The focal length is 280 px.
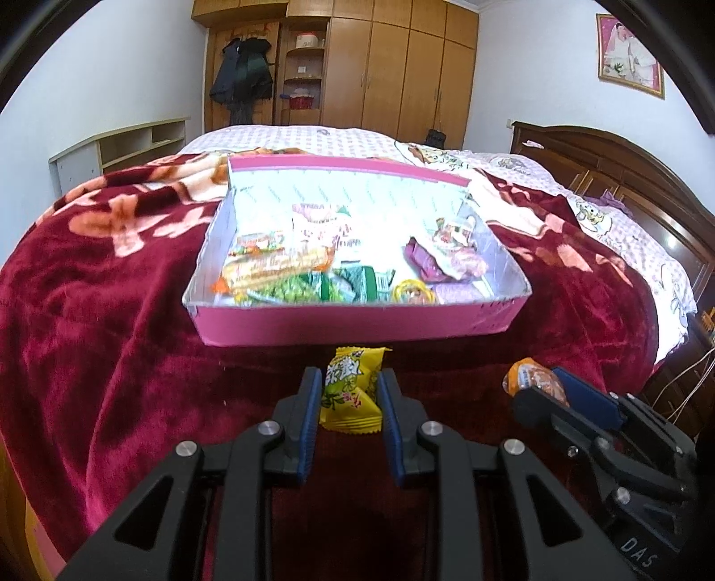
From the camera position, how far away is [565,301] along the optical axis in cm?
24.6

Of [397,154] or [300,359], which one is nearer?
[300,359]

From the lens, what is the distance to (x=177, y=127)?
4.736ft

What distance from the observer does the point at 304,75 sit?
224.1cm

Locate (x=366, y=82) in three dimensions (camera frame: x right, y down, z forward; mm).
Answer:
(208, -2226, 2047)

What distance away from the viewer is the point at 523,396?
0.096 meters

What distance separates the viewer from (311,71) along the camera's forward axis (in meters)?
2.213

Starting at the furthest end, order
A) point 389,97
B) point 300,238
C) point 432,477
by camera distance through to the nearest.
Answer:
point 389,97 > point 300,238 > point 432,477

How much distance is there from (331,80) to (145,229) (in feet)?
8.928

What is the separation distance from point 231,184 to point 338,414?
25.2 cm

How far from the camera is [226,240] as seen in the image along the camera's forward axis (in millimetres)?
254

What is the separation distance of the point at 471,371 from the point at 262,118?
3.400 meters

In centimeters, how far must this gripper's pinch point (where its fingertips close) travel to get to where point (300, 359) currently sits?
7.4

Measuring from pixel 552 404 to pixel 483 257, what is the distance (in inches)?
8.97

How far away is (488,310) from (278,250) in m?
0.182

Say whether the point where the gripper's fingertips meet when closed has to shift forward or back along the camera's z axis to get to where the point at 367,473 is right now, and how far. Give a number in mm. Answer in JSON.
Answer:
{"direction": "forward", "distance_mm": 21}

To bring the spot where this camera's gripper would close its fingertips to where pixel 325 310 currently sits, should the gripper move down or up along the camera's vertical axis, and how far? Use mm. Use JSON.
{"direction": "up", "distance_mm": 32}

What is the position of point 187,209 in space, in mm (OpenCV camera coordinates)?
(-234, -142, 340)

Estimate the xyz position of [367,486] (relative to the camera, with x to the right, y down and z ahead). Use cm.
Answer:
(1.4, 11.3, 14.5)

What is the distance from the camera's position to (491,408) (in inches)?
7.40

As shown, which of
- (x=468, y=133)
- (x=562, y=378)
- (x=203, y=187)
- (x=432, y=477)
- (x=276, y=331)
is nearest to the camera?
(x=432, y=477)

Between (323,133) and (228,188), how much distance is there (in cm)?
82.2

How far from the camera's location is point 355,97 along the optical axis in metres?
2.152

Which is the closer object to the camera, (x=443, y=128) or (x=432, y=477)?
(x=432, y=477)

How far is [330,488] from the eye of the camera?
142 millimetres

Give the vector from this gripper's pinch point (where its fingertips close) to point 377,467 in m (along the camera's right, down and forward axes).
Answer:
(0.021, 0.070, 0.024)

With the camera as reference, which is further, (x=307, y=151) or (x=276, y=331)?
(x=307, y=151)
